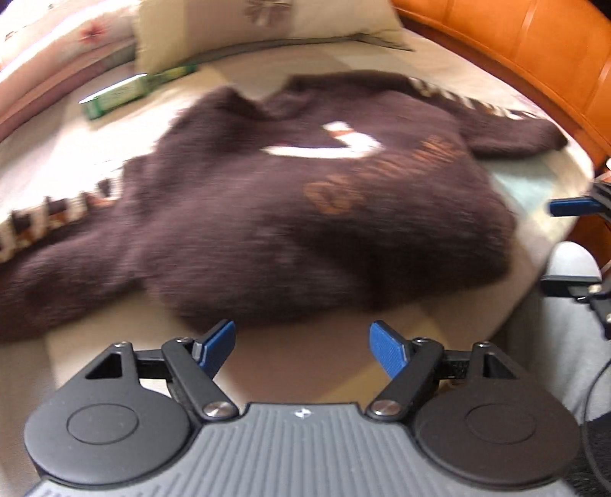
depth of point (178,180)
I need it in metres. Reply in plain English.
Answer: The z-distance from the camera to point (178,180) is 0.279 metres.
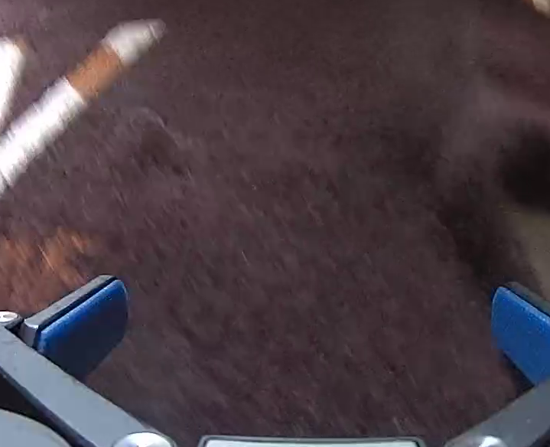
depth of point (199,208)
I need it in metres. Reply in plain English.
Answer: The z-distance from the camera to point (199,208) is 0.199 metres.
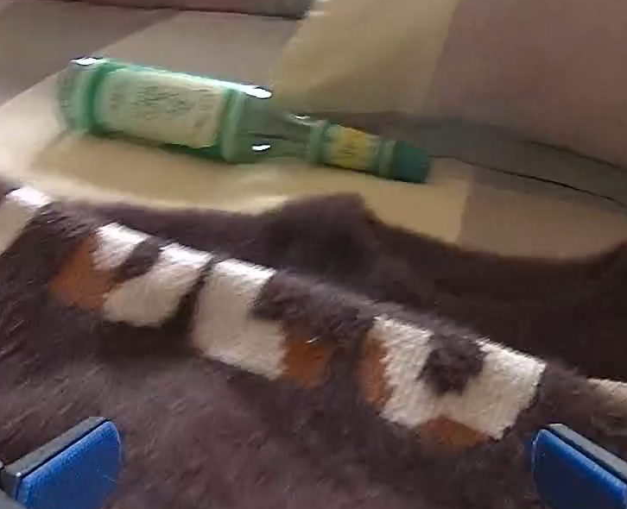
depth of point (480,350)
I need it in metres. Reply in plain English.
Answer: The z-distance from the camera to point (480,350) is 0.199 metres.
